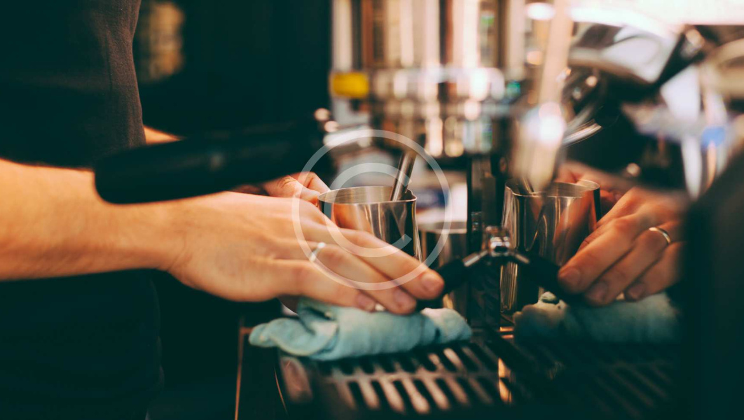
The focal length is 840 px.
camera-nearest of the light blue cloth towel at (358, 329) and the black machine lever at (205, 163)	black machine lever
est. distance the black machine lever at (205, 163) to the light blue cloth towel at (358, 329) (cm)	15.6
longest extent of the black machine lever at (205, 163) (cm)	12.6
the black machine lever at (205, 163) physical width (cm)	3.0
